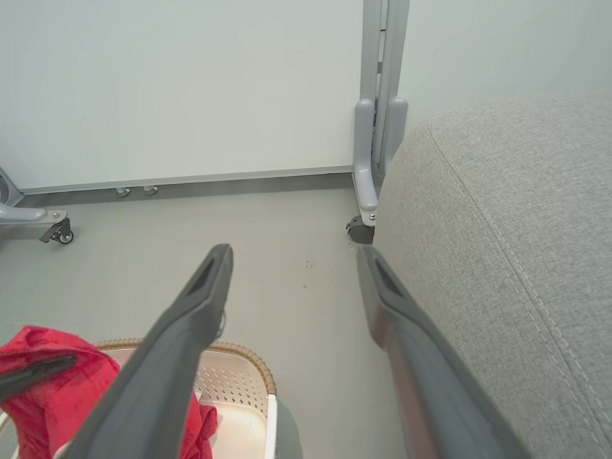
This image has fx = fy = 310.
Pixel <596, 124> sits 28.3 centimeters from the camera.
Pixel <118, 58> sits 59.2 centimeters from the camera.
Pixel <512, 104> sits 34.6 centimeters from the camera.
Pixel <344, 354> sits 51.0 centimeters from the camera.
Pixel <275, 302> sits 58.7 centimeters from the camera.
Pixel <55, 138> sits 70.2 centimeters from the camera.
